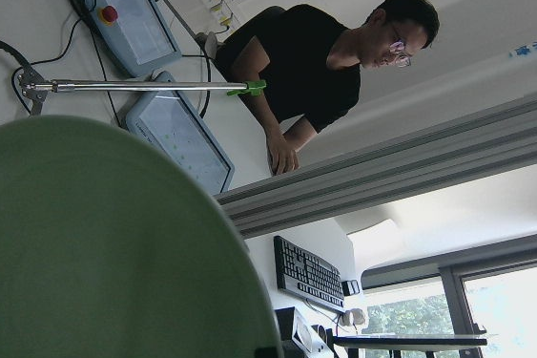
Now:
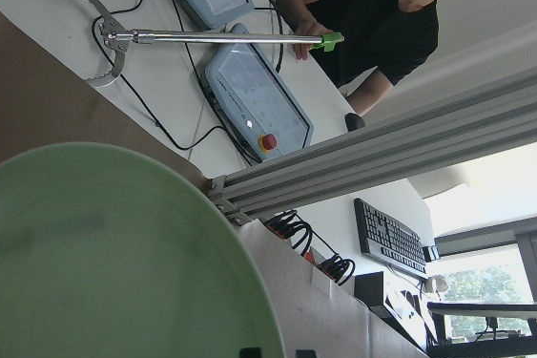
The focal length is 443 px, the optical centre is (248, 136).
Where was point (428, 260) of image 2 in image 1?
[347, 294]
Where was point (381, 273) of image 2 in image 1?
[292, 309]
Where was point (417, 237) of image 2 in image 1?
[337, 272]
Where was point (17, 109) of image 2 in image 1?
out of view
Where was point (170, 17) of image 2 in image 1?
[94, 66]
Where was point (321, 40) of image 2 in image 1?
[246, 87]
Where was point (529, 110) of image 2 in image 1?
[364, 180]
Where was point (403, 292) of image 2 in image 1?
[315, 327]
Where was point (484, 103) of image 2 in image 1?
[329, 174]
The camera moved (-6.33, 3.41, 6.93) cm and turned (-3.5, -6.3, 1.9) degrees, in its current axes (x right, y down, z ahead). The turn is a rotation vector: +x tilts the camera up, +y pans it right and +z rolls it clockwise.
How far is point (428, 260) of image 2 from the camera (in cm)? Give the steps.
In image 1: (347, 294)
Lens distortion: small
With the camera's turn undone = (347, 294) rotated by (3.5, 6.3, -1.9) degrees = (402, 264)
Disparity in x = 402 - 428 = -26 px
Pixels from centre = 402 - 248 = 154 px
Depth = (focal length * move right - pixels from centre * move ahead) / disparity = (443 * (-6.33) - 154 * 6.93) / (-26) = (-2804.19 - 1067.22) / (-26) = -3871.41 / (-26) = 148.9 cm
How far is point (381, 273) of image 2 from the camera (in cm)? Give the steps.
In image 1: (292, 309)
Lens distortion: small
With the camera's turn undone = (292, 309) rotated by (3.5, 6.3, -1.9) degrees = (346, 279)
Disparity in x = 346 - 381 = -35 px
Pixels from centre = 346 - 248 = 98 px
Depth = (focal length * move right - pixels from centre * move ahead) / disparity = (443 * (-6.33) - 98 * 6.93) / (-35) = (-2804.19 - 679.14) / (-35) = -3483.33 / (-35) = 99.5 cm
